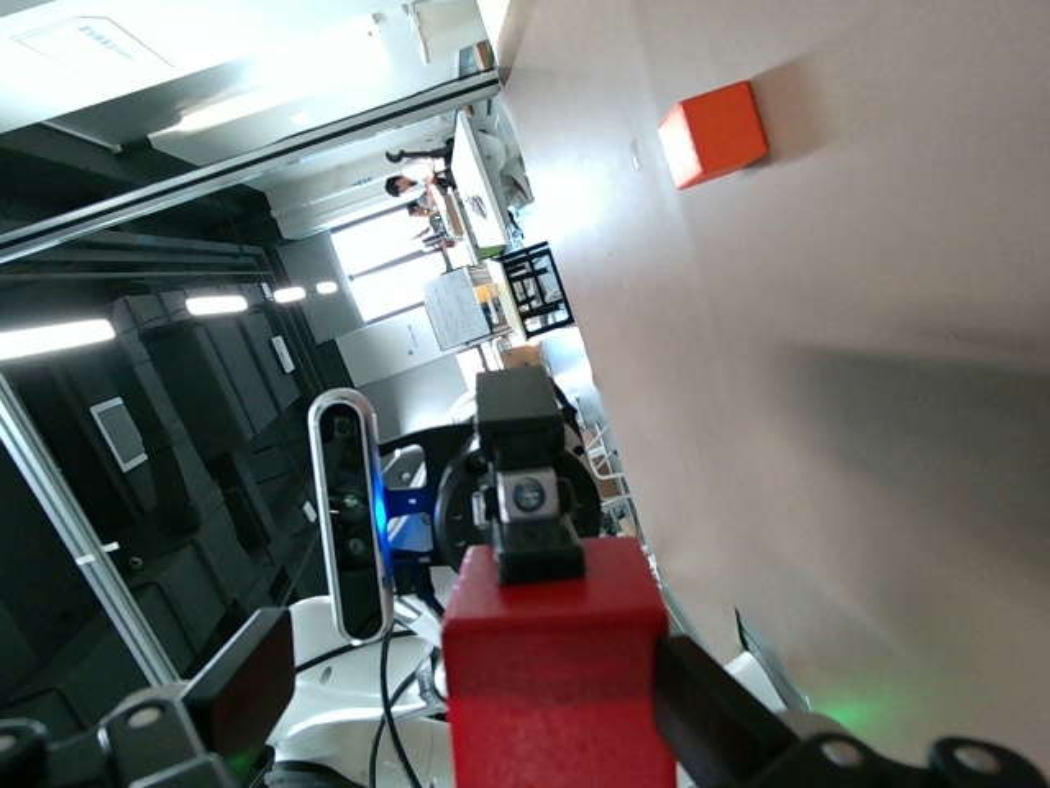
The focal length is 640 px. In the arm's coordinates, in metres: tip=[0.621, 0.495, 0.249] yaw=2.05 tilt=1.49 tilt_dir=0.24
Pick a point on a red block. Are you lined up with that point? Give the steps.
Red block: at (548, 660)
Going straight down, the gripper lands at: (566, 597)
Offset right in the picture ≈ 0.010 m (as if seen from straight overhead; perspective puts the point's pixel left of the landing spot)
Offset up in the picture ≈ 0.009 m (as if seen from straight overhead; perspective puts the point's pixel below the landing spot)
Picture right, in the arm's axes = (cos(yaw), sin(yaw)) = (cos(2.05), sin(2.05)) = (-0.461, 0.887)
Picture up, in the arm's axes = (-sin(yaw), cos(yaw)) = (-0.887, -0.461)
Move = offset right × picture right + offset up × picture up = 0.010 × (-0.461, 0.887) + 0.009 × (-0.887, -0.461) = (-0.013, 0.005) m
Target = tip + move = (0.621, 0.495) + (-0.013, 0.005) = (0.608, 0.500) m
Length of the move = √((-0.013)² + 0.005²) = 0.014 m
Lined up (within 0.02 m)? 0.014 < 0.02, so yes
